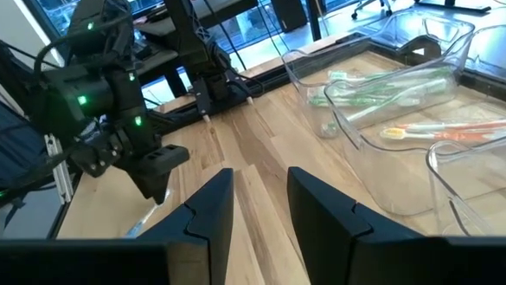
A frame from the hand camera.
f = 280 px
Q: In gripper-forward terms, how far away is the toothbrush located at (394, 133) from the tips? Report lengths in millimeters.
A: 274
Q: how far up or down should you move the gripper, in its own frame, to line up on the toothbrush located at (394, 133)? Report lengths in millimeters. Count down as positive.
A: 91
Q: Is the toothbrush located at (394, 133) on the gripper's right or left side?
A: right
